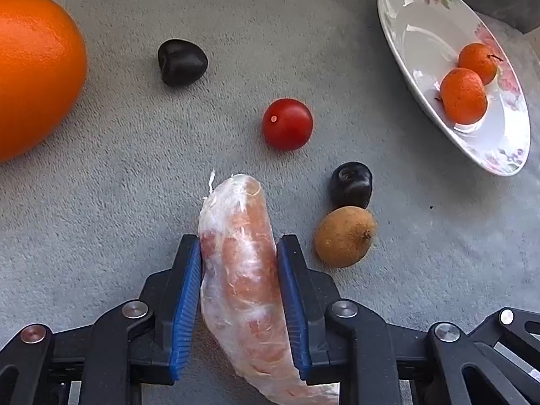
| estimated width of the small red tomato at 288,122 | 2.5 cm |
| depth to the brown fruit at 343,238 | 13.9 cm |
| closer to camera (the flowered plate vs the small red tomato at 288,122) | the small red tomato |
